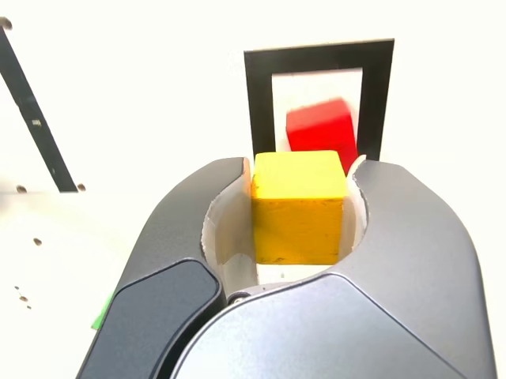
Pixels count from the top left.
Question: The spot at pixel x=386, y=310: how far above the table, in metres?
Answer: 0.187 meters

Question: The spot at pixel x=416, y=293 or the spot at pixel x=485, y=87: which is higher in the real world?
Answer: The spot at pixel x=416, y=293

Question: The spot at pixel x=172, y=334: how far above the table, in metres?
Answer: 0.191 meters

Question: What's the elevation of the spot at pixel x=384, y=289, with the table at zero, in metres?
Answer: 0.182 meters

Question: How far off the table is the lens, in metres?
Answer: 0.226 meters

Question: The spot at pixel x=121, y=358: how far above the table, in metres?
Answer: 0.196 meters

